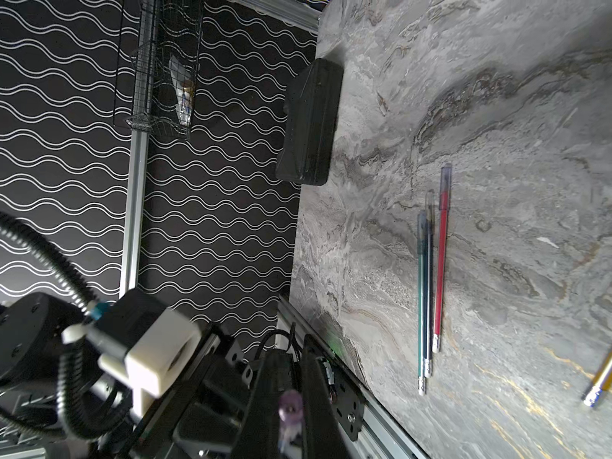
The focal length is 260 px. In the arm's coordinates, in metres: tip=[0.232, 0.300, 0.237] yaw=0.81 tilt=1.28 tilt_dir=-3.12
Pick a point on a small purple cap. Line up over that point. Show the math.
Small purple cap: at (290, 398)
Spot straight below the gripper: (593, 343)
Offset right in the picture ≈ 0.017 m, after correcting for the viewing angle (in raw pixels, the point is left of the landing spot)
Offset up in the picture ≈ -0.003 m
Picture right, in the arm's axes = (cos(yaw), sin(yaw)) = (cos(0.81), sin(0.81)) = (0.689, 0.724)
Picture up, in the arm's axes = (-sin(yaw), cos(yaw)) = (-0.724, 0.689)
Move = offset right · picture right + offset up · picture up = 0.017 · (0.689, 0.724) + (-0.003) · (-0.724, 0.689) = (0.014, 0.010) m
Target = tip + move = (0.232, 0.300) + (0.014, 0.010) = (0.246, 0.310) m
Distance to move = √(0.014² + 0.010²) = 0.017 m
Lined up before moving (within 0.02 m)? 0.017 < 0.02, so yes
